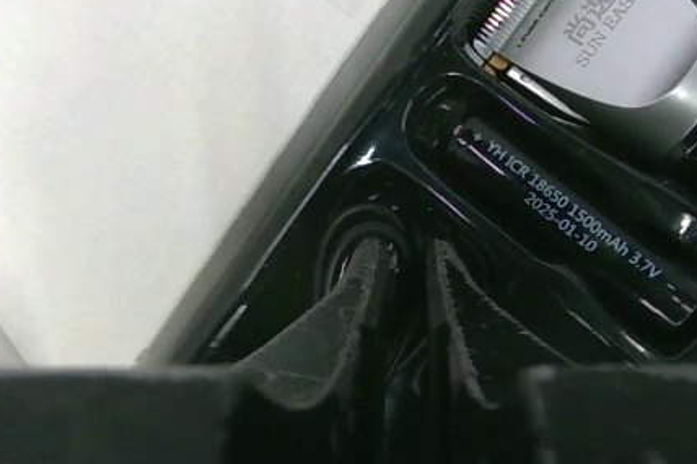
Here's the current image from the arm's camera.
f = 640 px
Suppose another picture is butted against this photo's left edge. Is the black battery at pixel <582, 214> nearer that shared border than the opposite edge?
no
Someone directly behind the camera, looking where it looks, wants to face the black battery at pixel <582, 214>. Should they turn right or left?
right
